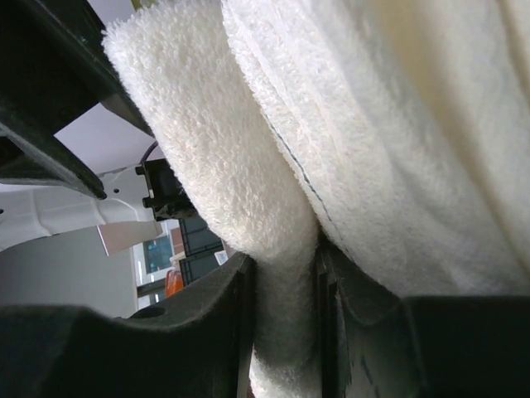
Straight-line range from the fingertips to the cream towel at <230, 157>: 54 mm.
